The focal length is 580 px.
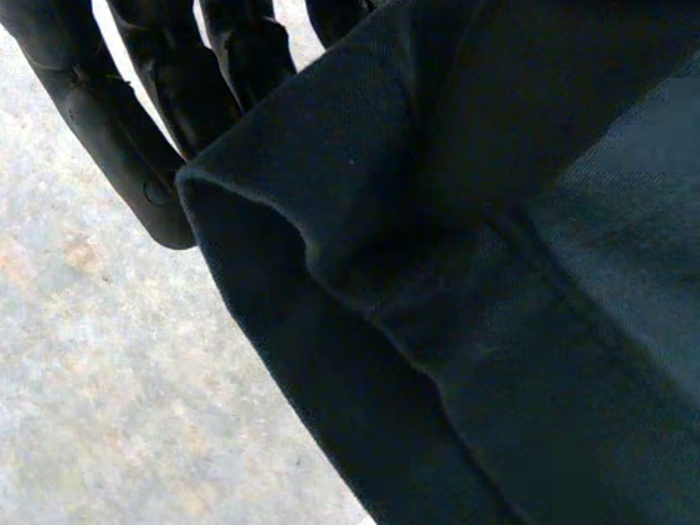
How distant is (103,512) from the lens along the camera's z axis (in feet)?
1.797

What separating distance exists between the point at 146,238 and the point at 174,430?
0.191 m

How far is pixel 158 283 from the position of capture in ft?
1.824

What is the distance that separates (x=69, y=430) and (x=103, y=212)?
209 mm

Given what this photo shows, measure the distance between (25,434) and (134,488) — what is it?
4.53 inches

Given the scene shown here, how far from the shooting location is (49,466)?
53.0 cm

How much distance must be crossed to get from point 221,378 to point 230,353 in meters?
0.027

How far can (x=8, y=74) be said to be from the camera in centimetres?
50.3

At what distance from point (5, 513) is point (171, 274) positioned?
0.267 meters

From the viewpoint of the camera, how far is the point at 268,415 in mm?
598

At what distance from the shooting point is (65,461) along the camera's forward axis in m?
0.534

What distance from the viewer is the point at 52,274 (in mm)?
525

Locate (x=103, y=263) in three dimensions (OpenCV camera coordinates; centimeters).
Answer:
(-23.6, 0.1, 53.8)

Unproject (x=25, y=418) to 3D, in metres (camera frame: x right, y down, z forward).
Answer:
(-0.302, 0.145, 0.522)

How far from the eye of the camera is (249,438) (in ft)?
1.941

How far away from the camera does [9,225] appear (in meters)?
0.510

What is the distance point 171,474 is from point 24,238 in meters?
0.268

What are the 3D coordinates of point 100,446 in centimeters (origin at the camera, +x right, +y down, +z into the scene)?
(-24.0, 17.7, 54.5)
